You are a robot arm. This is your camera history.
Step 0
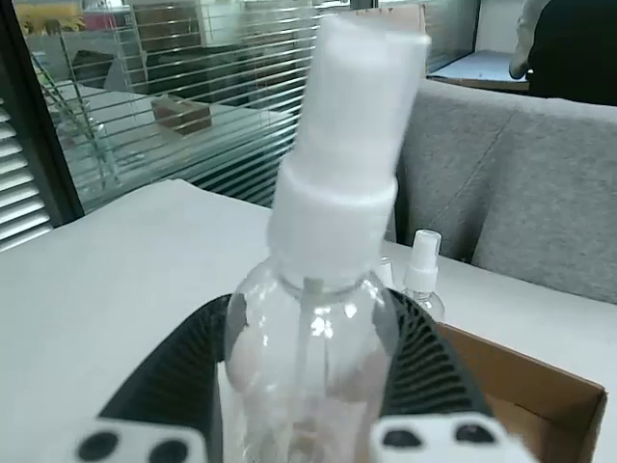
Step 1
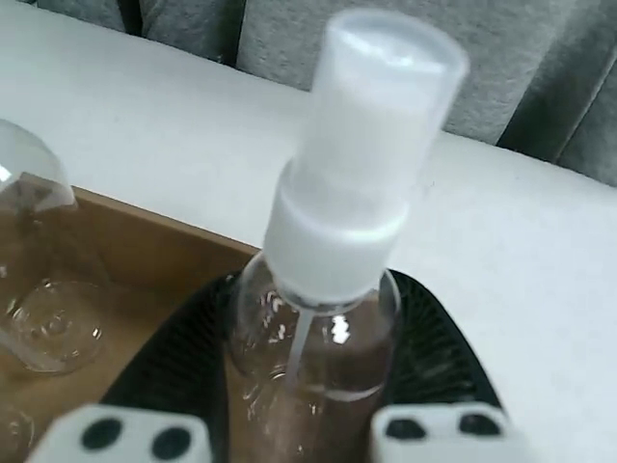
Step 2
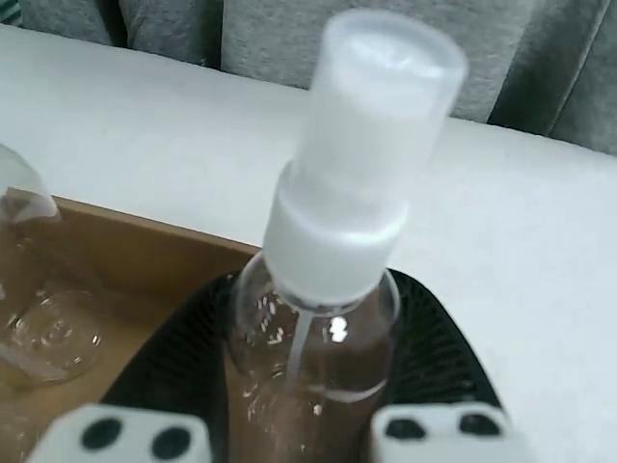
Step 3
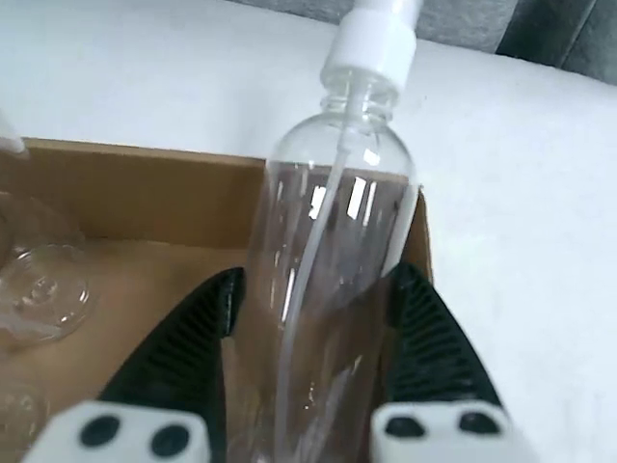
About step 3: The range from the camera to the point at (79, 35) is 256 millimeters.
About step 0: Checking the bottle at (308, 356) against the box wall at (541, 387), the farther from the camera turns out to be the box wall.
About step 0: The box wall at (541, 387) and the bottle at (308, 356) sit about 301 millimeters from each other.
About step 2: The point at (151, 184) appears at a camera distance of 215 millimeters.
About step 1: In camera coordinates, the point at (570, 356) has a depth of 189 millimeters.
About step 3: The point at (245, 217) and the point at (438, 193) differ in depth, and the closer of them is the point at (245, 217).
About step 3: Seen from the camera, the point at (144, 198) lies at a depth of 159 millimeters.
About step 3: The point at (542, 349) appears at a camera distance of 170 millimeters.
